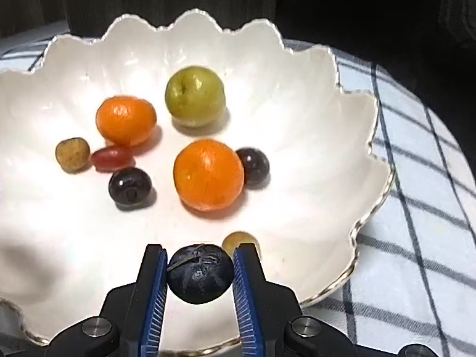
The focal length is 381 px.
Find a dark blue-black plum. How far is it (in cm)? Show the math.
Location: (200, 273)
Edge pixels: (200, 244), (200, 303)
Size in the image = 303 - 244 = 59 px
Physical size ≈ 1.9 cm
Distance from the camera = focal length * physical size / size in the image = 381 * 1.9 / 59 = 12.3 cm
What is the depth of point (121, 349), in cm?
7.1
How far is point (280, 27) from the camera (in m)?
0.732
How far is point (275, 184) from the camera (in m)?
0.261
